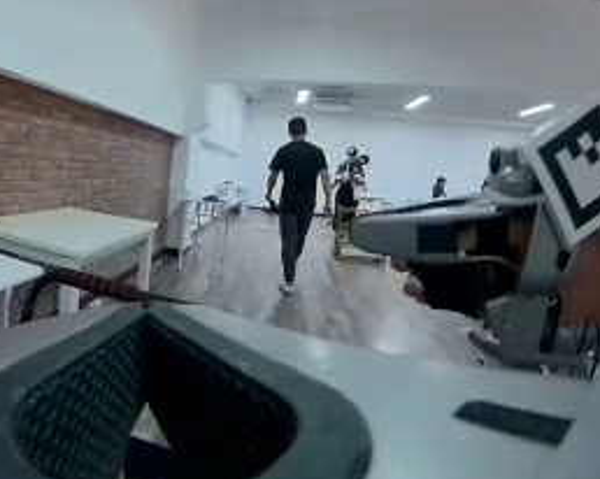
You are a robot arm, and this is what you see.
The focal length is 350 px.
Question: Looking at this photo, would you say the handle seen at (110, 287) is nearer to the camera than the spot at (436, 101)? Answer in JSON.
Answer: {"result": true}

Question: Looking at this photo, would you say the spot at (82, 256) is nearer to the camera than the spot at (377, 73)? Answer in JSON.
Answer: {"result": true}

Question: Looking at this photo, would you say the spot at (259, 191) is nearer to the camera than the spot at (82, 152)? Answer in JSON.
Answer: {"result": false}

